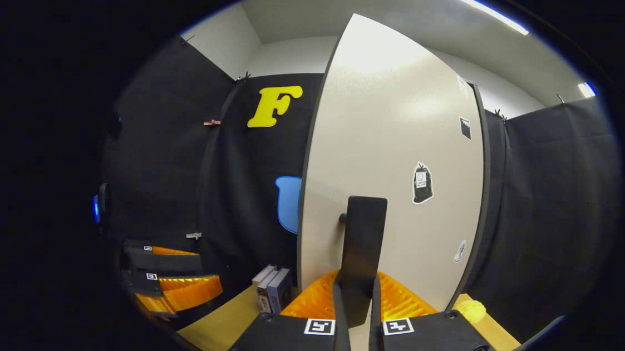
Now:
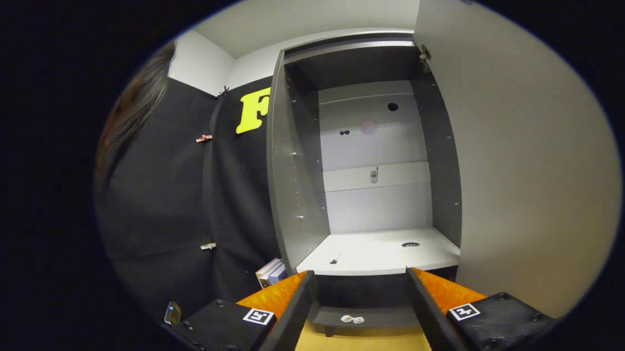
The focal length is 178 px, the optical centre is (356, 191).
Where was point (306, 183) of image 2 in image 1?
hidden
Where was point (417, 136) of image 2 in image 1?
hidden
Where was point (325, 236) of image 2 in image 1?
hidden
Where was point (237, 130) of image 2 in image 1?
[249, 124]
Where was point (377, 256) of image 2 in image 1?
hidden
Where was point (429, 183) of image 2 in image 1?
hidden
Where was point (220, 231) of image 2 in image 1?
[209, 222]
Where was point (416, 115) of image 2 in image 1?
hidden
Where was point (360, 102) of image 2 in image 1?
hidden
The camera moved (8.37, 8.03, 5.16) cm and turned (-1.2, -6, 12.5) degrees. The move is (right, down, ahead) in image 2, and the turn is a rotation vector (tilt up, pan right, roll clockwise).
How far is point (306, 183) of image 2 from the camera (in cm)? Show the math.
Match in image 1: hidden, so can't triangulate
Depth by eye ≈ 45.1 cm
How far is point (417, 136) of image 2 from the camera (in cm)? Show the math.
Match in image 1: hidden, so can't triangulate
Depth by eye ≈ 54.6 cm
